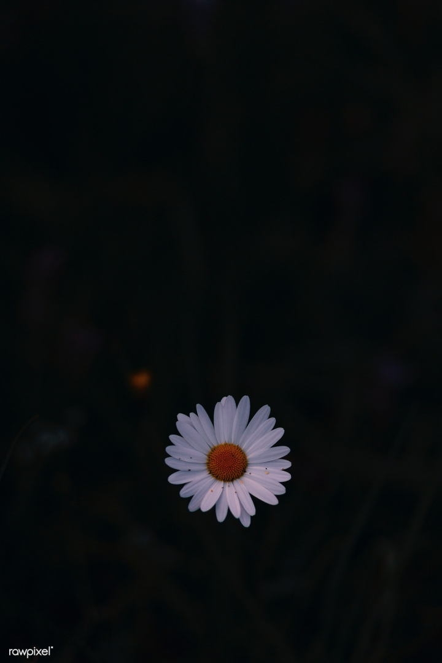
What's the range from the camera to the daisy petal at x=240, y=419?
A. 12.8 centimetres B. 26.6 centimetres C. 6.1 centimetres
B
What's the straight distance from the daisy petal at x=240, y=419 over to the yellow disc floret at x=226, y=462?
1.8 centimetres
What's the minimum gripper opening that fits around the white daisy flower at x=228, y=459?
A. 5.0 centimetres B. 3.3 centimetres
A
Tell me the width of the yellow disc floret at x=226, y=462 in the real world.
1.5 centimetres
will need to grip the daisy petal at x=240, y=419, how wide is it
0.5 centimetres
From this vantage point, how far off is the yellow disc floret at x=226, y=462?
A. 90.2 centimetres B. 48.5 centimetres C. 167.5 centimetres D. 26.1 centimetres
D
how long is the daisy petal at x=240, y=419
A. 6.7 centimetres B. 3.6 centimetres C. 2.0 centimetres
C
